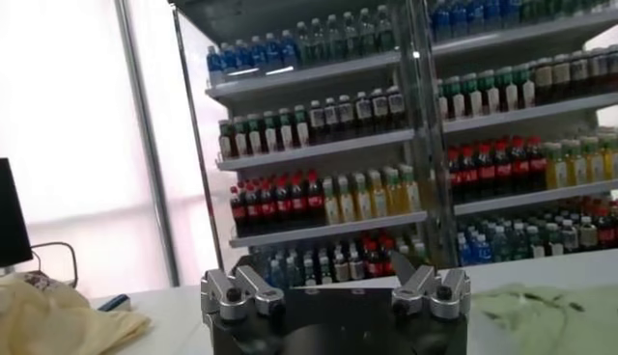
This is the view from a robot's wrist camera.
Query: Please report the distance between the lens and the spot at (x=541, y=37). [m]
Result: 1.32 meters
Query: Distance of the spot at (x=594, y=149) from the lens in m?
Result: 1.27 meters
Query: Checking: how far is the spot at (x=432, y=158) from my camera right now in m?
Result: 1.23 meters
